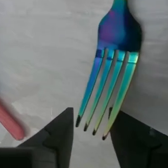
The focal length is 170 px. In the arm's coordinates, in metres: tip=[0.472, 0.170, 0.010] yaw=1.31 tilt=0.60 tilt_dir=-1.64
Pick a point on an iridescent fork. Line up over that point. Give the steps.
Iridescent fork: pixel (114, 69)
Going straight down, the gripper lands at: (90, 113)
Offset right in the image ≈ 0.013 m
Offset up in the image ≈ 0.034 m
Image right, in the arm's axes = (cos(yaw), sin(yaw)) = (cos(1.31), sin(1.31)) = (0.258, 0.966)
Image up, in the arm's axes = (-sin(yaw), cos(yaw)) = (-0.966, 0.258)
Move = offset right × image right + offset up × image up = 0.013 × (0.258, 0.966) + 0.034 × (-0.966, 0.258) = (-0.029, 0.021) m
Target = tip + move = (0.472, 0.170) + (-0.029, 0.021) = (0.443, 0.191) m
Length of the move = √((-0.029)² + 0.021²) = 0.036 m
Lined up before moving (within 0.02 m)? 0.036 ≥ 0.02, so no
